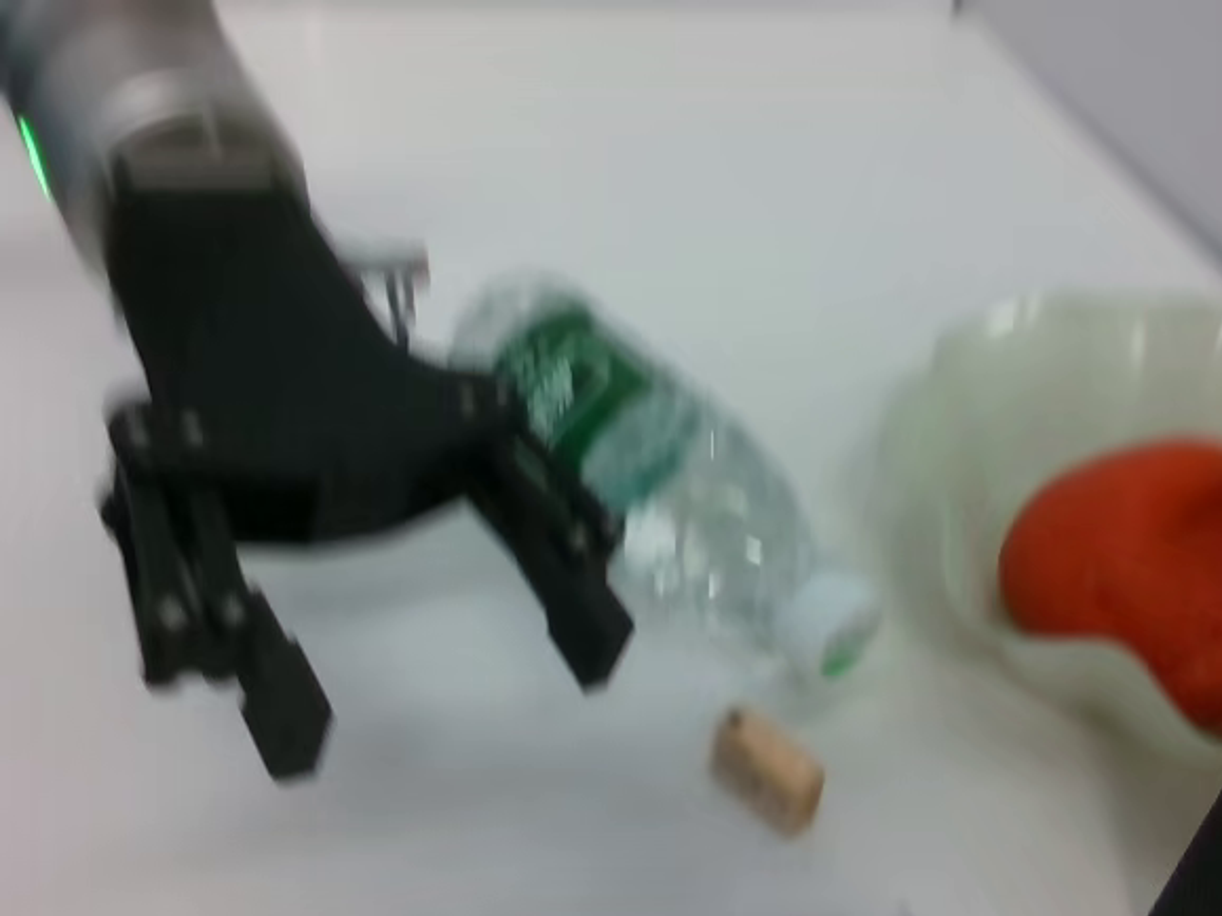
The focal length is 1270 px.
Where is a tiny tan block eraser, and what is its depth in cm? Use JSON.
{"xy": [762, 765], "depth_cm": 35.1}
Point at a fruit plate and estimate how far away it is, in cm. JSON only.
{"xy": [1047, 380], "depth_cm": 48.2}
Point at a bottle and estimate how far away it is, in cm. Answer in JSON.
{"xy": [720, 547], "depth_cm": 38.6}
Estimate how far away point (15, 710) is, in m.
0.36
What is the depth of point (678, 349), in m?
0.53
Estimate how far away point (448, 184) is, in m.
0.60
